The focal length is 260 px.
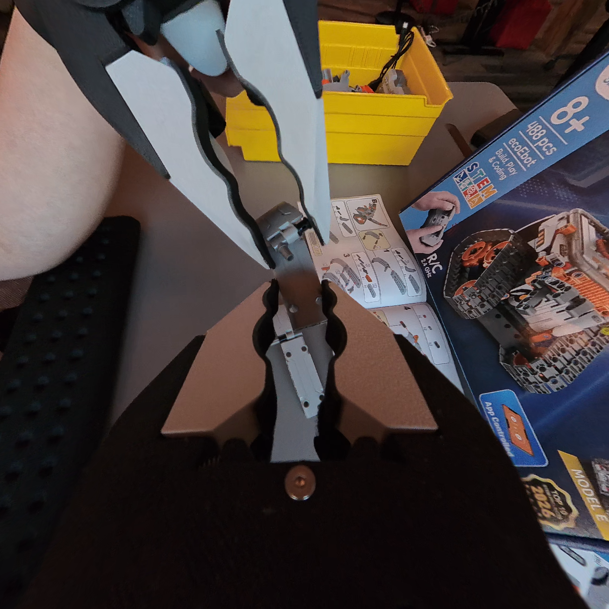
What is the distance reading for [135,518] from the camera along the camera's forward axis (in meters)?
0.045

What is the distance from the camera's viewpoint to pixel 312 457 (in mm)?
226

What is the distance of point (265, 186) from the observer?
1.237 feet

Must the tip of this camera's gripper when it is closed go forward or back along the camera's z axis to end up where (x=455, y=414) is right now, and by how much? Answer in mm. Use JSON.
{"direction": "back", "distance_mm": 87}

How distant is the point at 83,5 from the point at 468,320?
0.297 m

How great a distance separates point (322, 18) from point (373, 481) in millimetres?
3633

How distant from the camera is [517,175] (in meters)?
0.228

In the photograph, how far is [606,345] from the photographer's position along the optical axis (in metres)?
0.170

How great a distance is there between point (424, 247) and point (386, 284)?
2.24 inches

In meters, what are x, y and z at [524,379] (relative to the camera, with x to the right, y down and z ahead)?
(0.171, 0.059, 0.199)

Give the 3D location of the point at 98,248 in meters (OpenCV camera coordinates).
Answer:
(-0.230, -0.062, 0.284)

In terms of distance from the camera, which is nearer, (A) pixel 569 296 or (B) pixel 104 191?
(A) pixel 569 296

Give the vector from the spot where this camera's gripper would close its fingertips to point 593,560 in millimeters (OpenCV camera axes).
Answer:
(226, 212, 45)

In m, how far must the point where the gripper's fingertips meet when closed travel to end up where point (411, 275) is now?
0.195

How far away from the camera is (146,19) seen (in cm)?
9.3

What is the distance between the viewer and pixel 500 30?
7.473 ft

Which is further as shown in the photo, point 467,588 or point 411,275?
point 411,275

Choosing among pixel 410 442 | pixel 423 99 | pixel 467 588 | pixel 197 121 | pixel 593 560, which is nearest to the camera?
pixel 467 588

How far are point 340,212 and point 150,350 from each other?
290 millimetres

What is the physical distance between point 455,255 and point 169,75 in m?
0.261

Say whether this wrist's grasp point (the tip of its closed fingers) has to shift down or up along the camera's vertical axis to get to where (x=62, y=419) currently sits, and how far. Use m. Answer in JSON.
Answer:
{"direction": "down", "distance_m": 0.108}

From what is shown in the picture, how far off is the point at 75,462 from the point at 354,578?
259 mm

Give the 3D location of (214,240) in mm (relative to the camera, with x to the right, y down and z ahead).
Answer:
(-115, -82, 327)

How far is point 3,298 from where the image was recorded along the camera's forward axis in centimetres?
41.7

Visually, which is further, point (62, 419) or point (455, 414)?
point (62, 419)

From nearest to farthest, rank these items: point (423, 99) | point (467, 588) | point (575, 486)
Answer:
1. point (467, 588)
2. point (575, 486)
3. point (423, 99)

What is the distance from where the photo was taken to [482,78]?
209.8 cm
